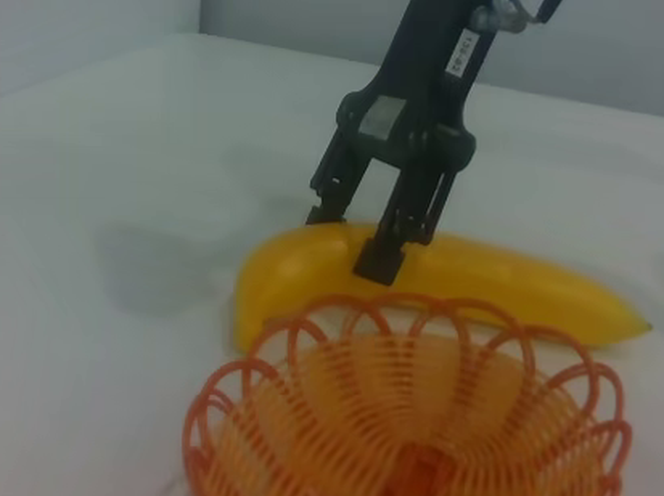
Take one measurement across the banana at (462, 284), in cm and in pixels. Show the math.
True size ≈ 17.5 cm
Edges: (234, 289), (599, 282)
Apparent size = √((599 − 234)² + (289 − 282)²) = 365 px
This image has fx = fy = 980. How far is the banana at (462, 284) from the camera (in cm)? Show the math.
Depth = focal length × true size / apparent size = 980 × 17.5 / 365 = 47.0 cm
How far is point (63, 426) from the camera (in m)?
0.38
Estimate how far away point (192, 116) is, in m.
0.77
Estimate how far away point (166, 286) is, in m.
0.49
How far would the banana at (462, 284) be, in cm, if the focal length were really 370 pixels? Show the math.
Depth = focal length × true size / apparent size = 370 × 17.5 / 365 = 17.7 cm
